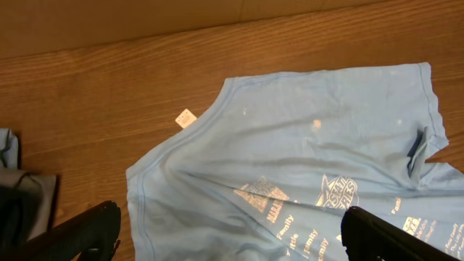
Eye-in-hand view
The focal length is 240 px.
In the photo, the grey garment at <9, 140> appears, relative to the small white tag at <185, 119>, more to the left.
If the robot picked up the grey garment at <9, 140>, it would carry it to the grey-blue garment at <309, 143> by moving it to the right in the frame.
